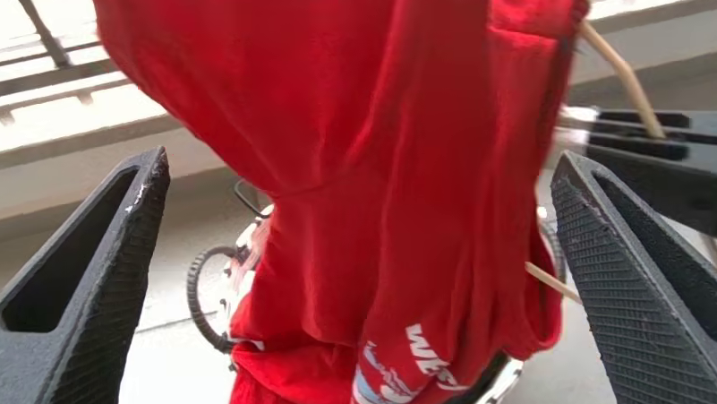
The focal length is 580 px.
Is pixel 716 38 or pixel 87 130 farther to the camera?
pixel 716 38

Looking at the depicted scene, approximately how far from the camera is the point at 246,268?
29.39 inches

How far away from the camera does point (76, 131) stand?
0.859 meters

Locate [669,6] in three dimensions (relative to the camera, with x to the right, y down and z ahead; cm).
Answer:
(53.4, -33.8, 103.8)

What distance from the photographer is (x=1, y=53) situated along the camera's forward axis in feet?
2.748

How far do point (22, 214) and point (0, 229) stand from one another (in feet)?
0.211

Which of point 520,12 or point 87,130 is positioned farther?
point 87,130

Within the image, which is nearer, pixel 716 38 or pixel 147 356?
pixel 147 356

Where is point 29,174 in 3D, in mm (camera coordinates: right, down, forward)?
(-540, -45, 910)

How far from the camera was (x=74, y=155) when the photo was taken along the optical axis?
0.901 m

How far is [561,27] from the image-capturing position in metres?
0.180

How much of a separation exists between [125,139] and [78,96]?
0.101 m

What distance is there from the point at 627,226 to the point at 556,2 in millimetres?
100

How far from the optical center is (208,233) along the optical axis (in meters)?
1.087

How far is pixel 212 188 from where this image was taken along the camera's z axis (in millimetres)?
1118

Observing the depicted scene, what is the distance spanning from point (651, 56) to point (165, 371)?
3.570 ft

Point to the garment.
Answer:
(345, 110)

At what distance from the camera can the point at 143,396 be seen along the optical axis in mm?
944
